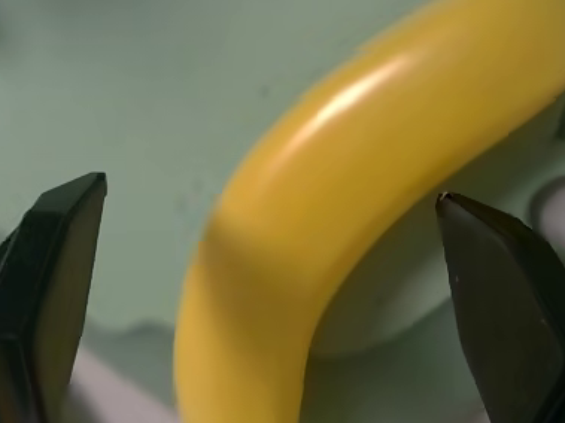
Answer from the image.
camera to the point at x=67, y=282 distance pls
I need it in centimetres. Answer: about 9.5cm
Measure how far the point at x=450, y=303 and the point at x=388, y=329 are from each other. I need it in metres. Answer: about 0.017m
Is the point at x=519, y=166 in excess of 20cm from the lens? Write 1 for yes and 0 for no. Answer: 0
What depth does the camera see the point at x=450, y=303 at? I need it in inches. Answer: about 5.6in
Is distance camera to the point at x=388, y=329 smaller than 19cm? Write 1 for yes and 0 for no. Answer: 1
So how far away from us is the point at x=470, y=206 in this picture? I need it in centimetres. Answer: about 12.0cm
